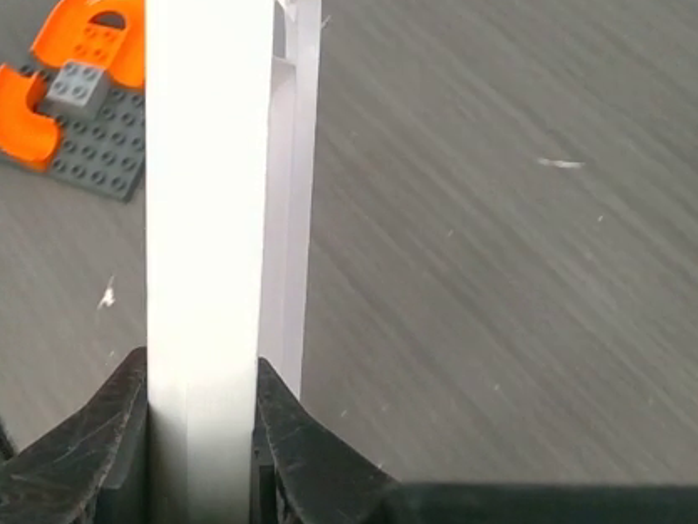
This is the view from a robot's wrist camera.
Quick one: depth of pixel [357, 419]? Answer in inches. around 16.5in
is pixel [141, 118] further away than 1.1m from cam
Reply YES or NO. NO
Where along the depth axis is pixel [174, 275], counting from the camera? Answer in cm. around 9.5cm
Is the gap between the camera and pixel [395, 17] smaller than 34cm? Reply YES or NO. NO
